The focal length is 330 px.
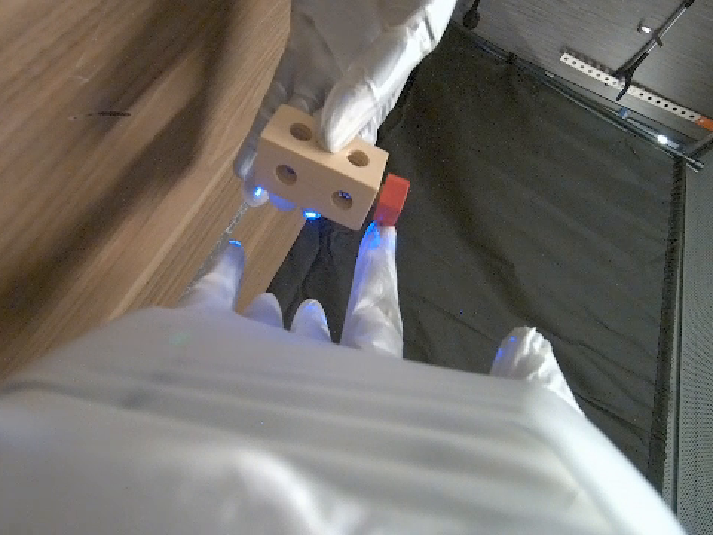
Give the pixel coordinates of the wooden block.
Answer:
(321, 167)

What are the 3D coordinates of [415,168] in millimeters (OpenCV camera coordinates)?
(137, -215, 797)

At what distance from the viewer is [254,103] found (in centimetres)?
32.5

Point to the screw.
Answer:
[394, 193]

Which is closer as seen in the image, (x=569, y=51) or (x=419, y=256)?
(x=419, y=256)

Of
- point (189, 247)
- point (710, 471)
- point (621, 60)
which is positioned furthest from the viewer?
point (621, 60)

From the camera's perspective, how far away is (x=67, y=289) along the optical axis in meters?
0.201

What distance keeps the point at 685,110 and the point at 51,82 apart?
2.660 m

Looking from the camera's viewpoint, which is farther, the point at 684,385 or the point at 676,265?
the point at 684,385

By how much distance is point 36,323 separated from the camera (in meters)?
0.190

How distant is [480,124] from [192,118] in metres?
0.812

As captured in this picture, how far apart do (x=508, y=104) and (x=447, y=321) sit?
614mm

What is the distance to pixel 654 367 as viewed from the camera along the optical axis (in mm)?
735

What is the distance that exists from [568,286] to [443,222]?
0.309m

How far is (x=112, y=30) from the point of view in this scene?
0.168 meters

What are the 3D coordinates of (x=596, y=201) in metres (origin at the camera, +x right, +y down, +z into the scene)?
(0.605, -0.153, 0.872)

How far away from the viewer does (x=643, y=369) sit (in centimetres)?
72.8

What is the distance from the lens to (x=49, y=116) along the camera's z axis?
0.155m

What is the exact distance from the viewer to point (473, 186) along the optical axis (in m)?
0.809
